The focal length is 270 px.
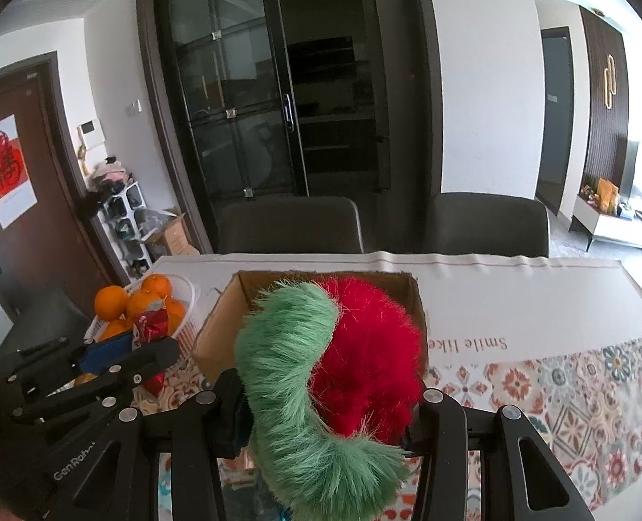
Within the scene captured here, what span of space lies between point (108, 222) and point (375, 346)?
6.884ft

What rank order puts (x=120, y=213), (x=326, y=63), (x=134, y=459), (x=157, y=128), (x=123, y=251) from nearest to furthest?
(x=134, y=459)
(x=157, y=128)
(x=120, y=213)
(x=123, y=251)
(x=326, y=63)

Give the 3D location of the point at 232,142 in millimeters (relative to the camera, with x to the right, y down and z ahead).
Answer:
(-515, -698, 1439)

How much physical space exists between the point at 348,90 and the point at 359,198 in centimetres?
143.9

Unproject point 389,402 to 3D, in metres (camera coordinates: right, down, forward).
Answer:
(0.021, 0.043, 0.074)

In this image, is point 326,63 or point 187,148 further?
point 326,63

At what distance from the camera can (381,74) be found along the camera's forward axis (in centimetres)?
120.8

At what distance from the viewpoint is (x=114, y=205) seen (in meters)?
1.422

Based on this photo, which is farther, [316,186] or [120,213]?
[316,186]

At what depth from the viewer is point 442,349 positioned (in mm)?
387

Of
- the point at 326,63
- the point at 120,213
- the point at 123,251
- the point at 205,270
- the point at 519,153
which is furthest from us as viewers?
the point at 326,63

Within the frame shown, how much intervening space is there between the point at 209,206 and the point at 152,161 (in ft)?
1.671

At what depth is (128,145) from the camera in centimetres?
138.6

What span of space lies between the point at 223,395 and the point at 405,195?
65.24 inches

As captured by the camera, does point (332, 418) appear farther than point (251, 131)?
No

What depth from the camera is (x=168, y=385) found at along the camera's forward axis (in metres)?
0.379

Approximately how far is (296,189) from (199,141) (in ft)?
2.275

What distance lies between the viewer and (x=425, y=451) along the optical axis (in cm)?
6.3

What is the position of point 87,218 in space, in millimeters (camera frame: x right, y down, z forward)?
(-1608, -320, 1367)

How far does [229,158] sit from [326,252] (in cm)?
118.0

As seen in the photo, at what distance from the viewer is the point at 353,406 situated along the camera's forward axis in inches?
2.71

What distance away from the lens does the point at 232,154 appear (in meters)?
1.486

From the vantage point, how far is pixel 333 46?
8.005 feet
